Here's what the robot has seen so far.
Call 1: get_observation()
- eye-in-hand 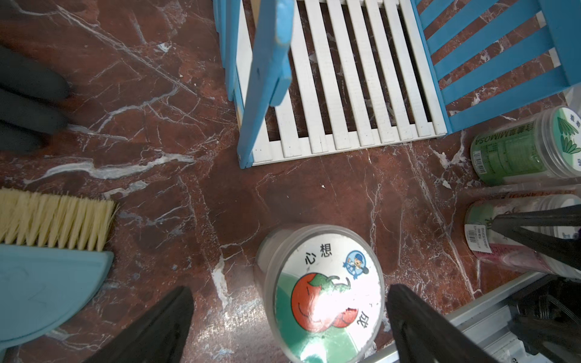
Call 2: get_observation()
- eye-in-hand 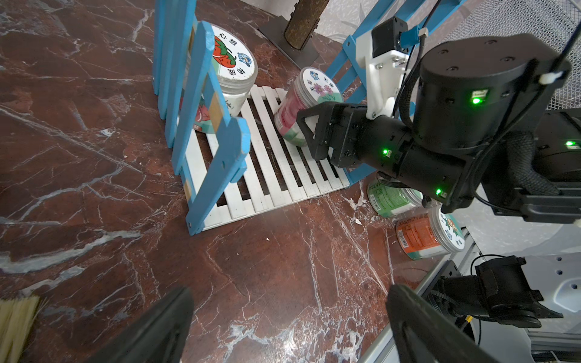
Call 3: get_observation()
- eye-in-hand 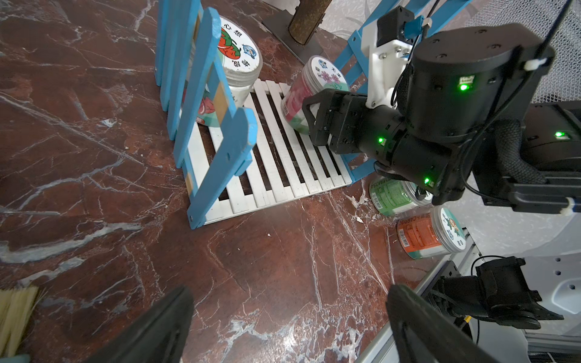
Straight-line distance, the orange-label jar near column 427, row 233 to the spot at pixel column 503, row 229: 40 cm.
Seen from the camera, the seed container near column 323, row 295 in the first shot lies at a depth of 13 cm.
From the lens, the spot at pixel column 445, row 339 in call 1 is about 6 cm away.
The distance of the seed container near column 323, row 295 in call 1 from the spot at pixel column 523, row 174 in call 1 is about 33 cm.
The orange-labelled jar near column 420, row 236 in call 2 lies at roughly 39 cm from the camera.
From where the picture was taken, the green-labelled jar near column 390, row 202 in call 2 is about 40 cm away.
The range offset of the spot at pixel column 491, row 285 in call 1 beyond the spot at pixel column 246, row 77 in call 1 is 7 cm.
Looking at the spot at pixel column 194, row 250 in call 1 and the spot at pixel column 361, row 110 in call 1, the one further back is the spot at pixel column 361, row 110 in call 1.
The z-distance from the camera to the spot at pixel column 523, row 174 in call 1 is 27 cm.
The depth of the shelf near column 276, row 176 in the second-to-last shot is 32 cm.
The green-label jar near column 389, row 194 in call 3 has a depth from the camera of 40 cm.
